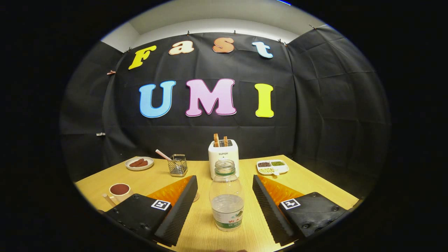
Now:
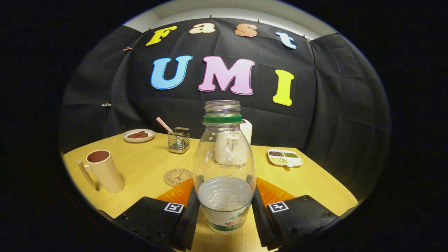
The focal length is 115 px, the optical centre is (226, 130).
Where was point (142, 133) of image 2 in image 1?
[142, 161]
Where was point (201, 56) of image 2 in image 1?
[183, 81]
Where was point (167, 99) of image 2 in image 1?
[158, 127]
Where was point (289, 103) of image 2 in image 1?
[272, 115]
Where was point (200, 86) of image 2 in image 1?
[187, 112]
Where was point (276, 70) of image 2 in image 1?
[255, 85]
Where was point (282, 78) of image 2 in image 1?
[262, 92]
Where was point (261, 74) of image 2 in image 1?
[242, 91]
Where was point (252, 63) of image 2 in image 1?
[232, 81]
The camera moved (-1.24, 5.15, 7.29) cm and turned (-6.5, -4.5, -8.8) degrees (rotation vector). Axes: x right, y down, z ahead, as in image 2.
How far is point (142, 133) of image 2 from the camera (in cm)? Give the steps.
Same point in image 1: (142, 161)
Lens distortion: too large to triangulate
Depth by eye: about 54.9 cm
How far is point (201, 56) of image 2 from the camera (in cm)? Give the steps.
Same point in image 1: (183, 81)
Lens distortion: too large to triangulate
Depth by eye: about 61.5 cm
